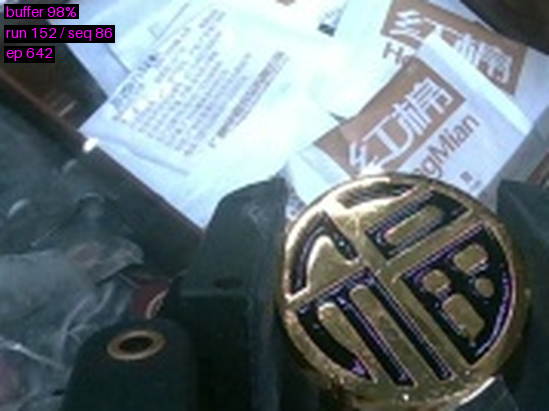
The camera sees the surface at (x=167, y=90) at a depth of 18.1 cm.
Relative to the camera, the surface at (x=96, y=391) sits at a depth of 6.5 cm.
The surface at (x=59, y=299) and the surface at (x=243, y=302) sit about 8.3 cm from each other.
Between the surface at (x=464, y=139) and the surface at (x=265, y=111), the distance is 5.3 cm.
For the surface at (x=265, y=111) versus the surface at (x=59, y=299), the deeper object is the surface at (x=265, y=111).
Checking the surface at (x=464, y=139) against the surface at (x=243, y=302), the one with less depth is the surface at (x=243, y=302).
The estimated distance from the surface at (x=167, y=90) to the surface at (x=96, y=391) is 12.7 cm.
